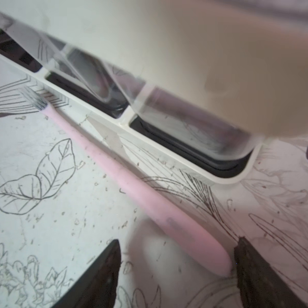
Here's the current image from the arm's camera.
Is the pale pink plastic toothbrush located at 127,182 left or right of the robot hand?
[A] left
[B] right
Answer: A
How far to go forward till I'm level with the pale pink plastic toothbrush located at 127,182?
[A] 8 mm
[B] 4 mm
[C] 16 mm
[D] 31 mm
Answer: D
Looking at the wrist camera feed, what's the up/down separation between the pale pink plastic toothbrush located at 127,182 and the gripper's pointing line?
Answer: up 19 mm
